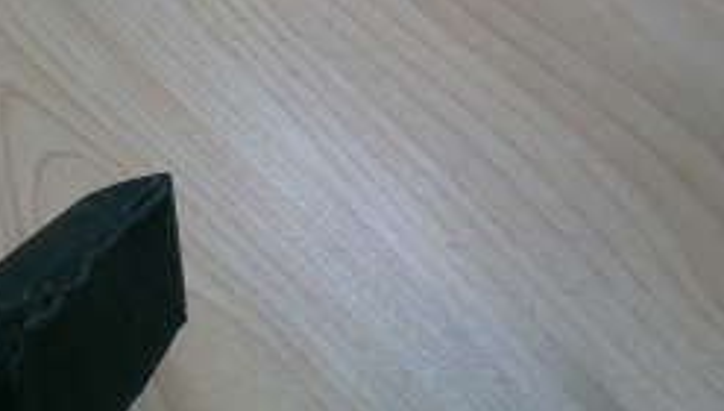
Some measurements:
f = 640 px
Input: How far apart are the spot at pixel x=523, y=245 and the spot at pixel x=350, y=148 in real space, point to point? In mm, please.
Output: 52
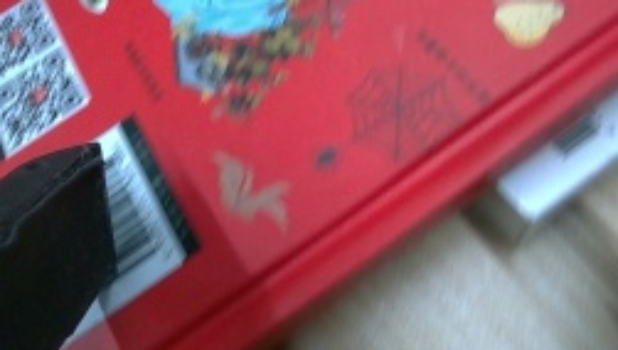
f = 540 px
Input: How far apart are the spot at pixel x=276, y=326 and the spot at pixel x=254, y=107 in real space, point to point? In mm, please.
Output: 40
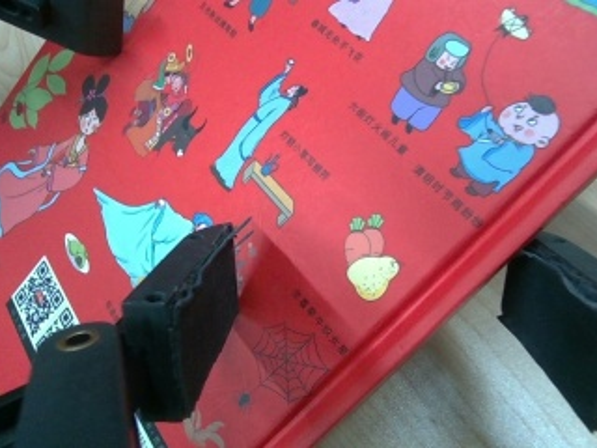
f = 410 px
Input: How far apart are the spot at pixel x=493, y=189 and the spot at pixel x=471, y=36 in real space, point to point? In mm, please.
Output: 33
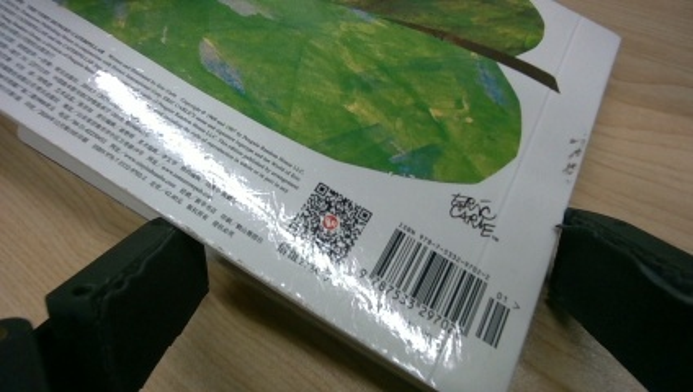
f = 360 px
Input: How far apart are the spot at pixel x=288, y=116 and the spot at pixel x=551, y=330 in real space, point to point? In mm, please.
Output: 87
